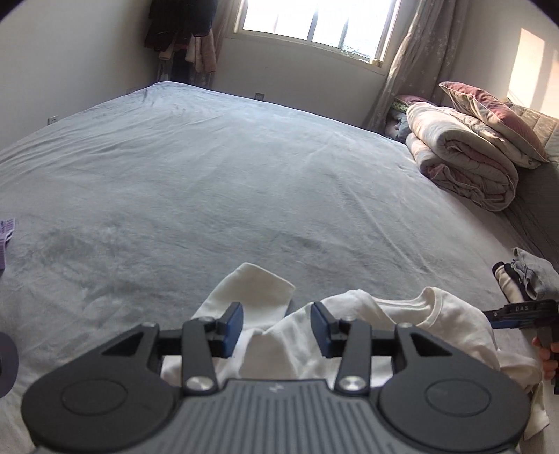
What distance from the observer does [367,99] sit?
6.608 ft

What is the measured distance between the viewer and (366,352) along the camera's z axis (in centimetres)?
7.7

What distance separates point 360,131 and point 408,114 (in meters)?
0.306

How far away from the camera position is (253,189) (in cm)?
49.5

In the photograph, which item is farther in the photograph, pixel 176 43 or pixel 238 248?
pixel 176 43

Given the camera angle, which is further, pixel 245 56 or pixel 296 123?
pixel 245 56

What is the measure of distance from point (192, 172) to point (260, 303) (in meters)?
0.334

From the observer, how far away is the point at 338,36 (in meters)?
1.809

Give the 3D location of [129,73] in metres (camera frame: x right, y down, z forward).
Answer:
(-1.206, -1.416, 1.546)

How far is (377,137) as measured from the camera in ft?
4.053

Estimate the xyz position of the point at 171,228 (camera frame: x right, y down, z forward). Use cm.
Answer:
(-15.2, -2.5, 35.8)

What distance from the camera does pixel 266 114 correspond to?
3.397ft

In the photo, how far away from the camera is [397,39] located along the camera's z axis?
159.0 centimetres

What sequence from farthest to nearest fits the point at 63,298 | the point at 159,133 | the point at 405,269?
1. the point at 159,133
2. the point at 405,269
3. the point at 63,298

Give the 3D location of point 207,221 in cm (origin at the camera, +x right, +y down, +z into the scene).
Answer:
(-10.4, -3.7, 39.0)

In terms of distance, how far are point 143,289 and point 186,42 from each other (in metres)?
2.256

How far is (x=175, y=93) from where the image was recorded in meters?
1.104

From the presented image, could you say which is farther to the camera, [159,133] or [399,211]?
[159,133]

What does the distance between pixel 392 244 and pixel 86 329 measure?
19.62 inches

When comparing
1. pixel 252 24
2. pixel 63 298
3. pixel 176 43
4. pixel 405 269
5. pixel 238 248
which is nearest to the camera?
pixel 63 298

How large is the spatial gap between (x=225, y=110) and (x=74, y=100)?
3.988 ft

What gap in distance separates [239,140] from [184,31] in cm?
173.6

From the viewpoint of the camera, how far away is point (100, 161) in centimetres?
46.8
